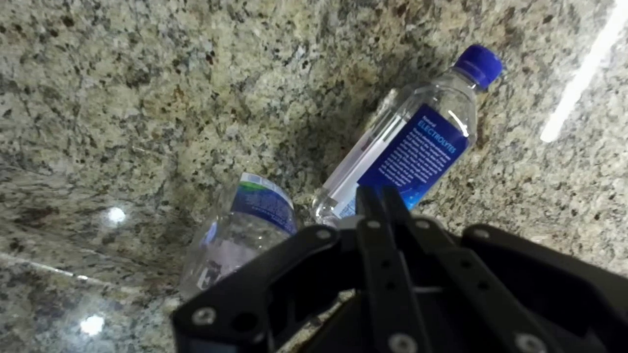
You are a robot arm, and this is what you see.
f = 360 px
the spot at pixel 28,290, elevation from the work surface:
4.6 in
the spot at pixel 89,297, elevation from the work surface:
4.6 in
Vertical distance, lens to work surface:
12.1 in
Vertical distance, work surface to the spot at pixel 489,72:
1.9 in
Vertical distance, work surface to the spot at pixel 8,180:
1.0 in
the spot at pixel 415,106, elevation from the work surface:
2.1 in
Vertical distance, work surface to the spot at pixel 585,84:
0.0 in
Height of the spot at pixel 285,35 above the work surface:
0.0 in
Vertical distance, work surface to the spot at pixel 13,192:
1.5 in
